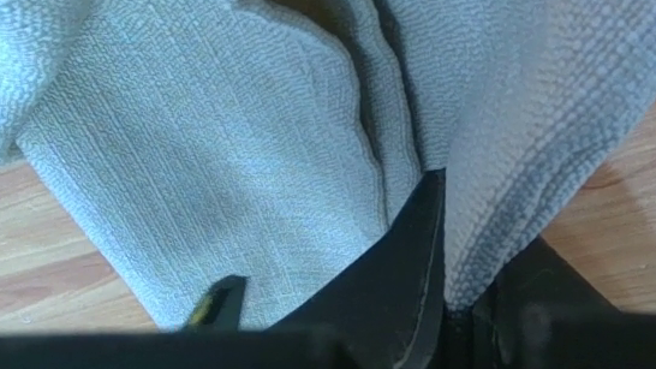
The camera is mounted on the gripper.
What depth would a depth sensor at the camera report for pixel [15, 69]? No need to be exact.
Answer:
about 14 centimeters
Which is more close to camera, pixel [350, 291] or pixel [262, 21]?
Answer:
pixel [350, 291]
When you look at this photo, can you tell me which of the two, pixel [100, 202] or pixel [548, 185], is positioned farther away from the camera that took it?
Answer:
pixel [100, 202]
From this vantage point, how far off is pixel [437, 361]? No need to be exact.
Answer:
about 8 centimeters
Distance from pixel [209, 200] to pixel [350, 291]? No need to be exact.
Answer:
about 10 centimeters
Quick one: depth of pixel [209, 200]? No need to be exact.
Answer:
about 18 centimeters
